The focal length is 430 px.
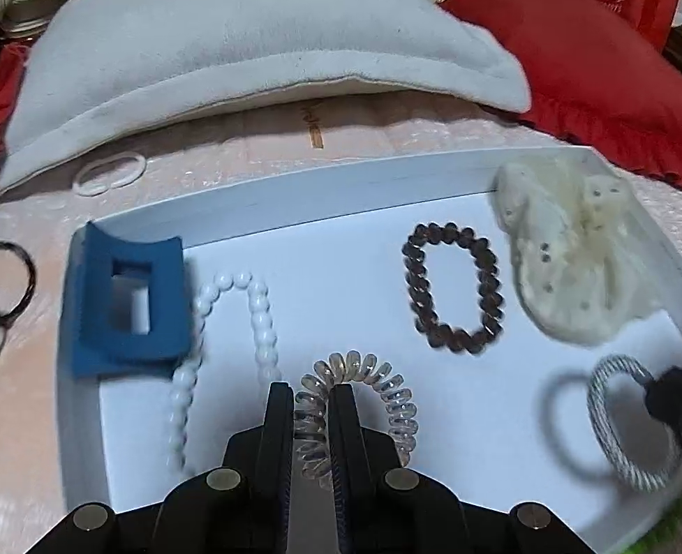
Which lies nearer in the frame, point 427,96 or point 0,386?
point 0,386

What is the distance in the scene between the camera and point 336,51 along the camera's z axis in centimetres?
25.4

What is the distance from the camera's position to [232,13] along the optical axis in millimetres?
235

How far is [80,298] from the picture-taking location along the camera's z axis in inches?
5.85

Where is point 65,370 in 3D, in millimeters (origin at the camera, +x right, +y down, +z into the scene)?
(-111, 37, 145)

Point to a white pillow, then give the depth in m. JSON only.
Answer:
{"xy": [243, 43], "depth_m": 0.238}

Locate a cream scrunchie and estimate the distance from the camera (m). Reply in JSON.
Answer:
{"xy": [565, 252], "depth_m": 0.204}

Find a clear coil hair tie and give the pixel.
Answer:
[368, 381]

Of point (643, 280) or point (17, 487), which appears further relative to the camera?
point (643, 280)

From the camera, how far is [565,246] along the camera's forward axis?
20.6 cm

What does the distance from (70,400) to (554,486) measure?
0.690 ft

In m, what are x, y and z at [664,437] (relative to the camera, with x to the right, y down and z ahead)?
(0.180, 0.084, 0.174)

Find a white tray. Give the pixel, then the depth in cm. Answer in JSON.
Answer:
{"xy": [285, 183], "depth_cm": 21.9}

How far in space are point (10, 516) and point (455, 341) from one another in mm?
224

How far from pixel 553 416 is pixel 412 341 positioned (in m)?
0.08

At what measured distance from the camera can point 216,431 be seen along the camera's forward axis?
164mm

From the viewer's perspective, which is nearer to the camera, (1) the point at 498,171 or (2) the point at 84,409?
(2) the point at 84,409

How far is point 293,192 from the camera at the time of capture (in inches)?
8.79

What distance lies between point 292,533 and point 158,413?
0.08 metres

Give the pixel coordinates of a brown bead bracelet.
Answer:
(452, 287)

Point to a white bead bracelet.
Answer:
[260, 321]

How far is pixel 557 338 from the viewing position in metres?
0.20

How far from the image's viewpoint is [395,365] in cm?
19.0
